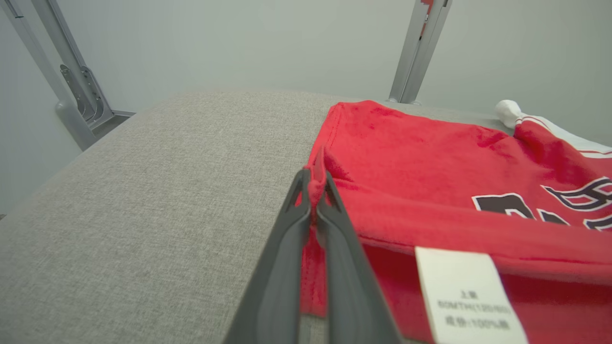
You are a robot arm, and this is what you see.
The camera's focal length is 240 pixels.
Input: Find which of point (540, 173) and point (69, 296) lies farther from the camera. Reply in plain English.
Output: Point (540, 173), by depth.
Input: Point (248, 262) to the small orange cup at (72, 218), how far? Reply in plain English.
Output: I can't spot any small orange cup.
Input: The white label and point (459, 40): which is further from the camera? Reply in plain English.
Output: Probably point (459, 40).
